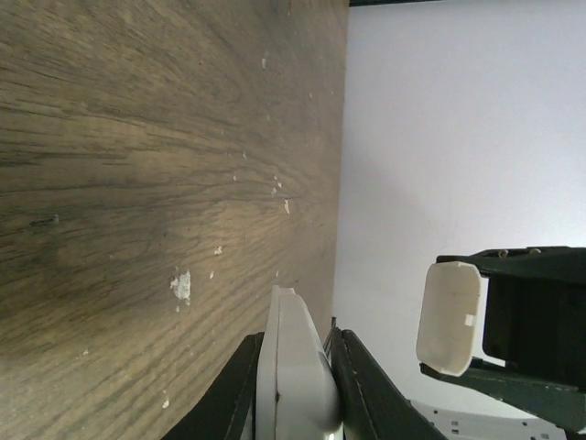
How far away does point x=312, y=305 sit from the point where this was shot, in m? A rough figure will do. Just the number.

0.56

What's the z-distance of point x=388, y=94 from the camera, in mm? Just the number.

778

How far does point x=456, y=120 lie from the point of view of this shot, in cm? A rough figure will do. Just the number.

75

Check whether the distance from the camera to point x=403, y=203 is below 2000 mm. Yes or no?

yes

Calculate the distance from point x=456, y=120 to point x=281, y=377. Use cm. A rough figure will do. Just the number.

80

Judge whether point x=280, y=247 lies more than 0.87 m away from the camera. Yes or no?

no

